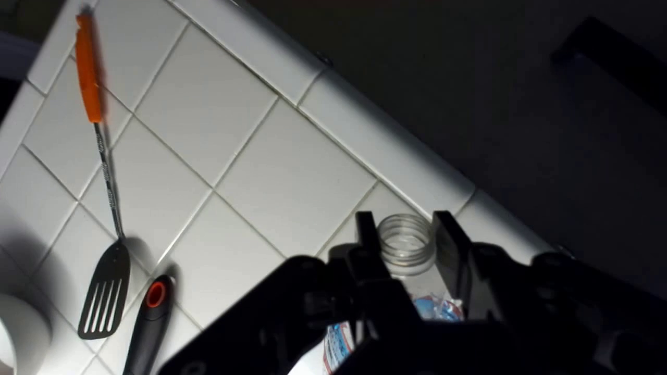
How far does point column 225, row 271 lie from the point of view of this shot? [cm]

34.2

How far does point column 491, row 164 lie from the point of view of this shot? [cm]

105.8

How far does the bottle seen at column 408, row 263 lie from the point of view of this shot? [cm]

15.1

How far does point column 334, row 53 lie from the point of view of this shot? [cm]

115.8

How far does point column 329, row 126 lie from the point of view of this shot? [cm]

30.7

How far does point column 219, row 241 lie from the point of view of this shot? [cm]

34.1

